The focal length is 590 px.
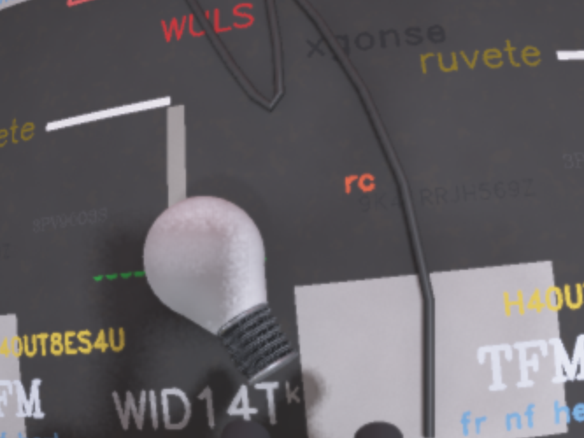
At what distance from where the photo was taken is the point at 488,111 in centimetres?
17.7

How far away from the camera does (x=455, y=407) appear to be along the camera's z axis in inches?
6.39

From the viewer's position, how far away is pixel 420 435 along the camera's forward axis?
163 millimetres

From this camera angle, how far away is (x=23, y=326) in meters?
0.20

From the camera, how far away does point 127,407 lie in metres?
0.18

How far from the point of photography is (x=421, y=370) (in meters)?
0.17

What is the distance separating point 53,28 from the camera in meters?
0.22

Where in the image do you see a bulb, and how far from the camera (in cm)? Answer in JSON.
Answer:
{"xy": [218, 279], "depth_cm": 15.2}
